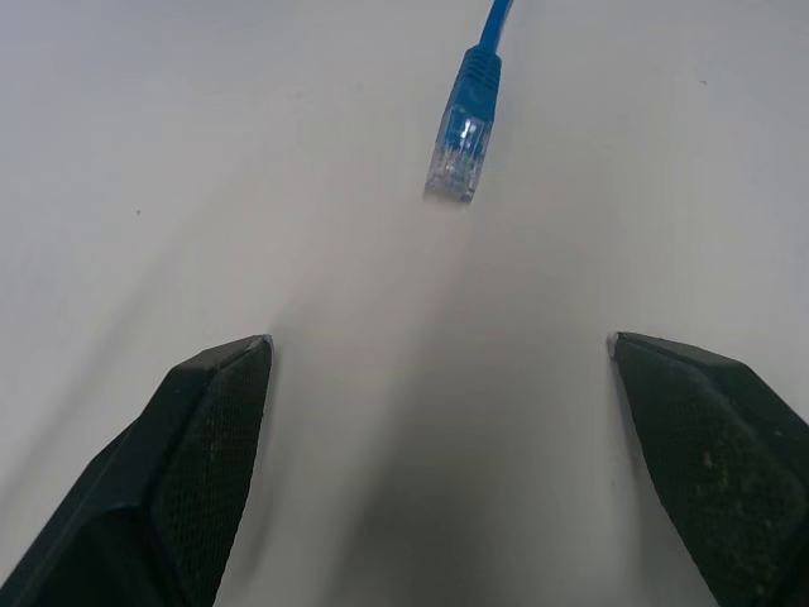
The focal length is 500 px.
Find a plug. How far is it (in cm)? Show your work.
Position in the image: (465, 133)
Opposite edges: (447, 198), (485, 48)
Apparent size = √((485 - 447)² + (198 - 48)²) = 155 px
Physical size ≈ 3.6 cm
Distance from the camera = focal length · physical size / apparent size = 500 · 3.6 / 155 = 11.6 cm
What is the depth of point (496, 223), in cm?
11.3
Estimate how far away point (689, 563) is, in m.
0.085
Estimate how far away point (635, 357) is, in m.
0.088
